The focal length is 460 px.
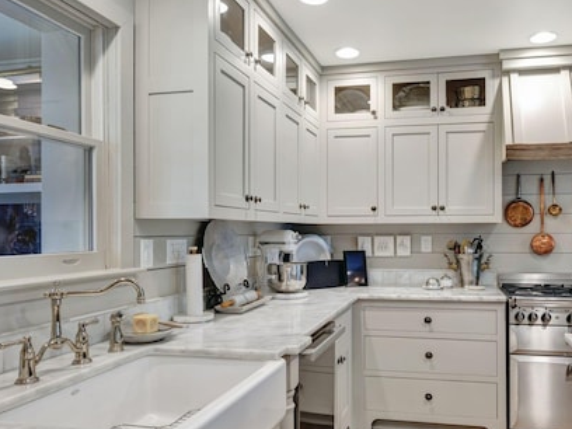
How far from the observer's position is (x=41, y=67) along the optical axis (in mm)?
1781

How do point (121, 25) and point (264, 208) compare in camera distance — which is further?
point (264, 208)

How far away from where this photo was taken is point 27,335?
152 centimetres

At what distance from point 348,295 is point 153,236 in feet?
4.52

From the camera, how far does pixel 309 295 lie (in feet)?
9.67

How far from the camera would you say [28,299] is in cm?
156

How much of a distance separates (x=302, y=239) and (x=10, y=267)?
76.1 inches

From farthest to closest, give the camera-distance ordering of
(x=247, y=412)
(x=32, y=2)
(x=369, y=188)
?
(x=369, y=188), (x=32, y=2), (x=247, y=412)

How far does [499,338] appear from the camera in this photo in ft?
8.79

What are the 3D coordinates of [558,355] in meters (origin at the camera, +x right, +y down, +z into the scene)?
(1.64, 0.85, 2.54)

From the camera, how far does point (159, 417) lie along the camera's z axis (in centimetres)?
159

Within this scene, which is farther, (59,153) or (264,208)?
(264,208)

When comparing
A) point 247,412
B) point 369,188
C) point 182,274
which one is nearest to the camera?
point 247,412

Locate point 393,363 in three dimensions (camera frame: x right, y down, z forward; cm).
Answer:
(70, 97, 288)

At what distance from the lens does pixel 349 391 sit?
111 inches

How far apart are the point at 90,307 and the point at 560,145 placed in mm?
2689

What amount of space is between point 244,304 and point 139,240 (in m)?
0.63

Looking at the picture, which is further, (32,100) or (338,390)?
(338,390)

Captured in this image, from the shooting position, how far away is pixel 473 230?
3.29 m

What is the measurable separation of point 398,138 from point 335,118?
19.4 inches

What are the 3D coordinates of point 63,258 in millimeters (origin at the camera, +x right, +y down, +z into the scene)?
(-776, 160, 1759)

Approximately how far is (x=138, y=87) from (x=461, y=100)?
7.10 feet

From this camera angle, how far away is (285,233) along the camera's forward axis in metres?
2.90
